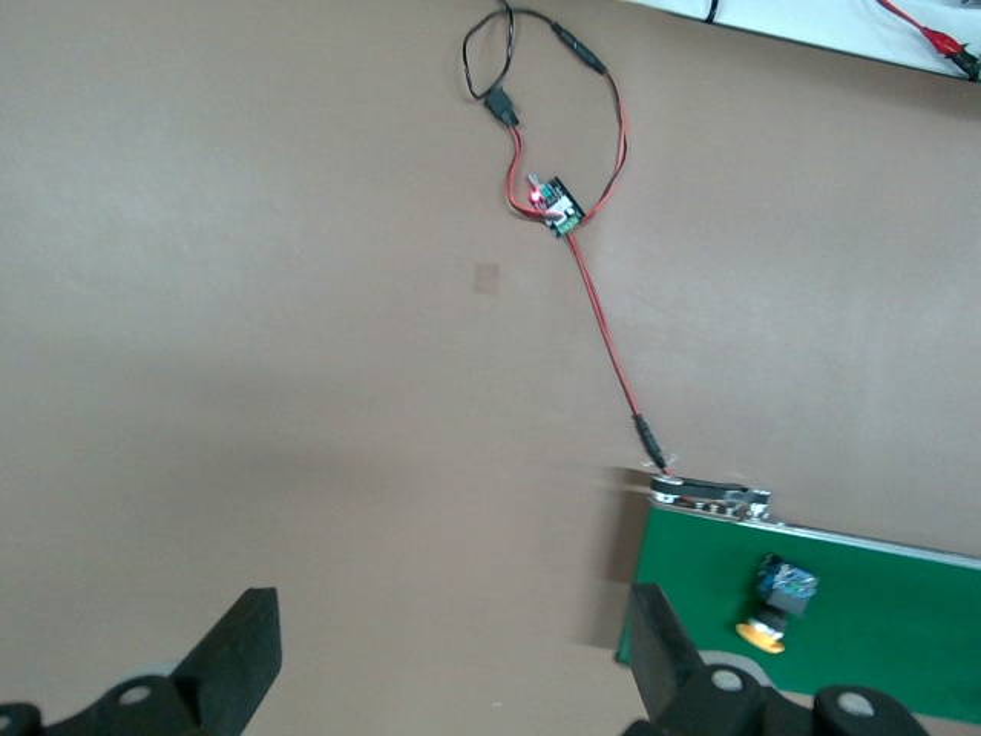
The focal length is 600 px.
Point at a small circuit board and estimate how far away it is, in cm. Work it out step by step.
Location: (549, 195)
Endpoints: (533, 175), (572, 228)
Size in the image = sqrt((572 - 533)^2 + (228 - 175)^2) = 66 px
True size: about 6.4 cm
Depth = focal length * true size / size in the image = 600 * 6.4 / 66 = 58.2 cm
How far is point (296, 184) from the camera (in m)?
0.57
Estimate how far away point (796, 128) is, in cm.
57.3
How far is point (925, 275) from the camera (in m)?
0.59
